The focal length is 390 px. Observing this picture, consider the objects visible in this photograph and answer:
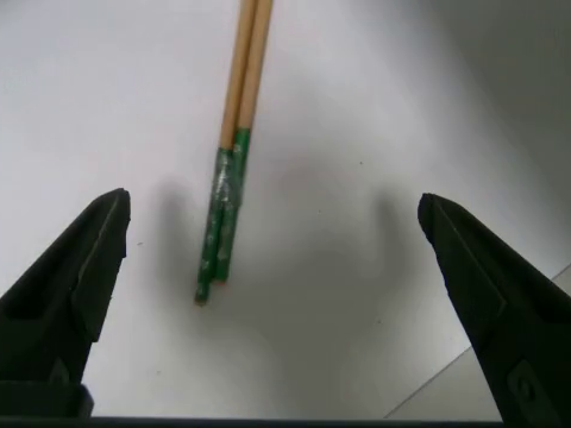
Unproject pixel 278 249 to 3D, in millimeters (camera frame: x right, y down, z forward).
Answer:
(-4, 17, 191)

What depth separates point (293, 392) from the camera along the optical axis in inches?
7.83

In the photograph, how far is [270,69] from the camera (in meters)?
0.18

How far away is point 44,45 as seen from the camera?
160 millimetres

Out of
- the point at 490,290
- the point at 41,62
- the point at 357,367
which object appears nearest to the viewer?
the point at 490,290

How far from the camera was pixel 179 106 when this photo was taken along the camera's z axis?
0.572ft

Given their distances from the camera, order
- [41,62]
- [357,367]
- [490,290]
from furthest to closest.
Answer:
[357,367] → [41,62] → [490,290]

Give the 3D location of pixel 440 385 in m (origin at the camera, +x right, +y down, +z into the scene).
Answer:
(0.080, 0.089, 0.211)

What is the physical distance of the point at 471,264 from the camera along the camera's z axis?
0.331 ft

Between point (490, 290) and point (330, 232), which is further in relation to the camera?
point (330, 232)

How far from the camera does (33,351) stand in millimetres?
65

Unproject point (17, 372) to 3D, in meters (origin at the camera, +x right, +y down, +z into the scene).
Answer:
(-0.045, 0.027, 0.061)

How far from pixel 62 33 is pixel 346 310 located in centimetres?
18.5

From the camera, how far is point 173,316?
0.601ft

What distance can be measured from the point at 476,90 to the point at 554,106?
0.04 meters

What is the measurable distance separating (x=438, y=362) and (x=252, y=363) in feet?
0.32

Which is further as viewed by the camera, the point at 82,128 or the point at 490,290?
the point at 82,128

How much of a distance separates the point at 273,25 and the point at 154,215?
10.5 centimetres

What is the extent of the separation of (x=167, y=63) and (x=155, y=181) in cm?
5.4

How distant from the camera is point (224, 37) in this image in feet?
0.58

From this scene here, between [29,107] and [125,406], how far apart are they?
147 mm

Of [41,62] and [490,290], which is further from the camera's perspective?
[41,62]

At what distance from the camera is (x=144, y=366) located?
0.18 m
